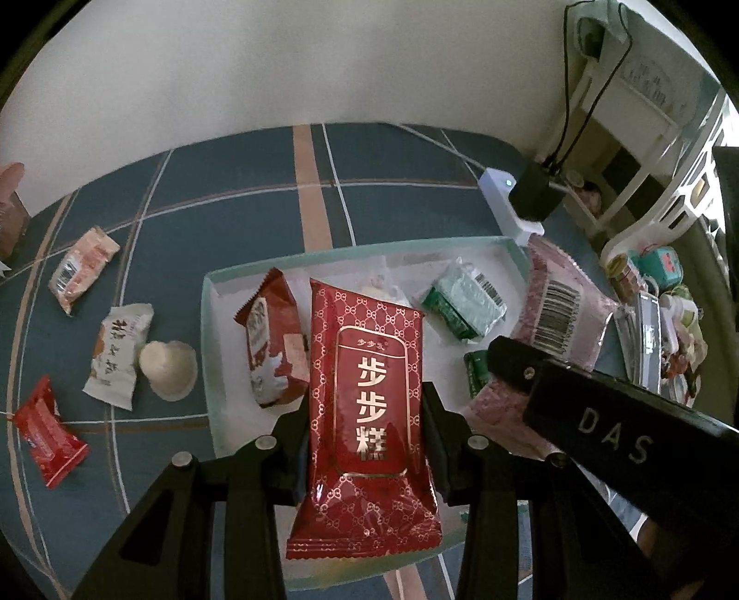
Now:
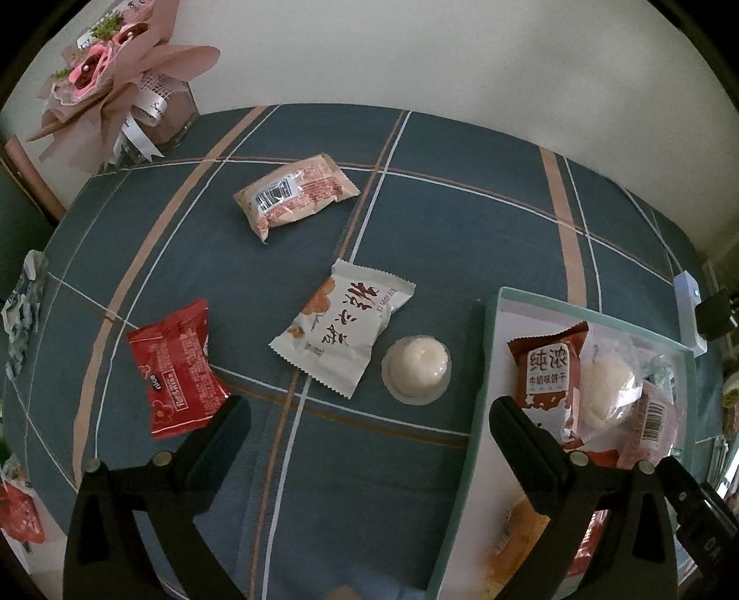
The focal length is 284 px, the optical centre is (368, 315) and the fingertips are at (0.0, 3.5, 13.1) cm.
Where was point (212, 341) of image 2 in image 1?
[60, 403]
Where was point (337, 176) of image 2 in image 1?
[102, 242]
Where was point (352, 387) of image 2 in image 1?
[130, 401]
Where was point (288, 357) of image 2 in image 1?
[95, 394]
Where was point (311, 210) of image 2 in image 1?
[94, 276]
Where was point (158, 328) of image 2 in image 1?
[26, 406]
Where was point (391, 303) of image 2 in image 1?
[139, 326]
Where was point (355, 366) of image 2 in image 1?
[128, 384]
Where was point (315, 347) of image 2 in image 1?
[104, 380]
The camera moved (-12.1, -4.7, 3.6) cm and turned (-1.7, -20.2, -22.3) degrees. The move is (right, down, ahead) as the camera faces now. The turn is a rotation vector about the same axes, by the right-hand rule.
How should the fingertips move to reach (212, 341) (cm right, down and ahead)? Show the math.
Match in image 1: (60, 403)
Lens distortion: too large to triangulate
Depth by eye: about 19.8 cm
Right of the camera: about -12.1 cm
Down from the camera: about 2.0 cm
Offset = (right, down, depth) - fingertips = (-12.1, 2.0, 19.8) - (0.0, 3.5, 13.1) = (-12.1, -1.5, 6.7) cm
Between the fingers? no
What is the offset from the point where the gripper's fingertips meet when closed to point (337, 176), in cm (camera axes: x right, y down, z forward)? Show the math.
Match in image 1: (102, 242)
Lens distortion: too large to triangulate
Depth by eye: about 22.9 cm
Right of the camera: about -2.7 cm
Down from the camera: about -12.4 cm
Offset = (right, down, depth) - fingertips = (-2.7, -12.4, 22.9) - (0.0, 3.5, 13.1) = (-2.7, -15.9, 9.8) cm
Between the fingers? no
